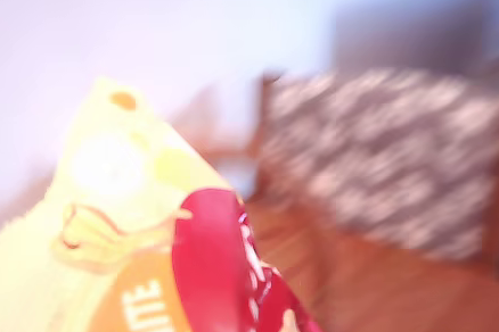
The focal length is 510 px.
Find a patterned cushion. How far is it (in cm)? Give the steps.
Location: (395, 150)
Opposite edges: (269, 125), (494, 179)
Size in pixels = sqrt((494 - 269)^2 + (179 - 125)^2) = 231 px
True size: about 26.8 cm
Depth = focal length * true size / size in pixels = 510 * 26.8 / 231 = 59.2 cm
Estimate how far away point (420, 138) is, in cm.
52.3
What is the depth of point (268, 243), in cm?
62.1
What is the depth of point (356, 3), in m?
0.868
